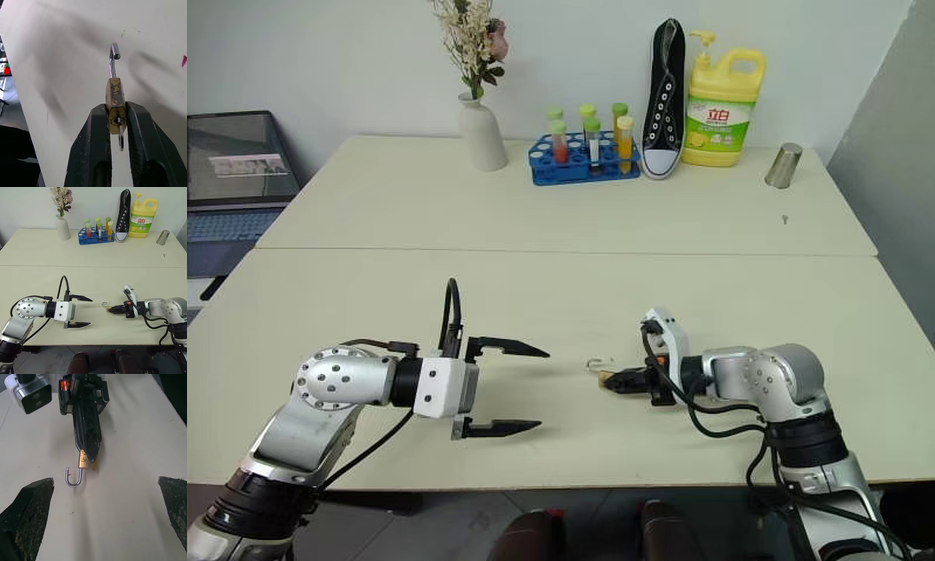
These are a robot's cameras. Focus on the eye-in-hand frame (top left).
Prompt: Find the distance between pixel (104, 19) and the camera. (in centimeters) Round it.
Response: 16 centimeters

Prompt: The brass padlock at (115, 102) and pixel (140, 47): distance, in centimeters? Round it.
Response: 5 centimeters

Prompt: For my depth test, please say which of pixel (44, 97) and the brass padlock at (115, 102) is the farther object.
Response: pixel (44, 97)

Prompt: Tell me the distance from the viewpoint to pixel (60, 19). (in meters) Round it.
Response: 0.22 meters

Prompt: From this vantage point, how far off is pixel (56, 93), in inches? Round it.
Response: 7 inches

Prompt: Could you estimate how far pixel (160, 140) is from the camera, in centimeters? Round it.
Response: 7 centimeters

